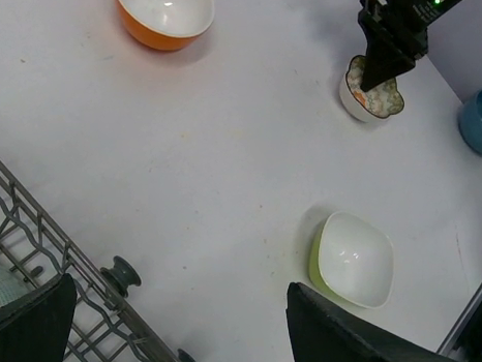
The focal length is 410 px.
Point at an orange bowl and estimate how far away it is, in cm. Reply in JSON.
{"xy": [167, 21], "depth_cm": 48.8}
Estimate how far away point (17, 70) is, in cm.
40.9
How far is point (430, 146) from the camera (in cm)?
62.3
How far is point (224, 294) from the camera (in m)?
0.424
